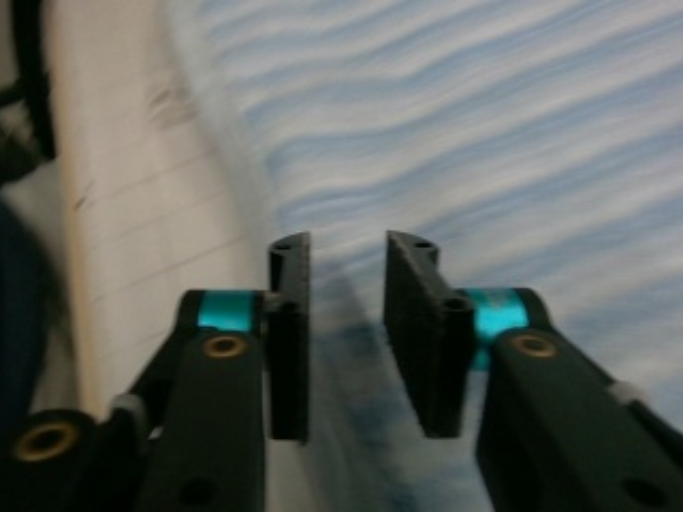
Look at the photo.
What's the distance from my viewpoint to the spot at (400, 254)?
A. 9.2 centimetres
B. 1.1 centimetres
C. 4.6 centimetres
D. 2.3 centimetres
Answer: A
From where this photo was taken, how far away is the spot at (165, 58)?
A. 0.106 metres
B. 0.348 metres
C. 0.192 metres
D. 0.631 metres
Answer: C
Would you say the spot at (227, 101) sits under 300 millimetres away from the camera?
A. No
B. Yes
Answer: B
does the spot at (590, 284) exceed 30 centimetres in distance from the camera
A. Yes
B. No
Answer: B
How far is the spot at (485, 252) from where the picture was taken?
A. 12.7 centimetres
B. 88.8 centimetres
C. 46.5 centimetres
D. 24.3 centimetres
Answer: A
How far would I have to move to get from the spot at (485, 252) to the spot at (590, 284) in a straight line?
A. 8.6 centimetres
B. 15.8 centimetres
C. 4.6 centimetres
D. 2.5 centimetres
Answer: D
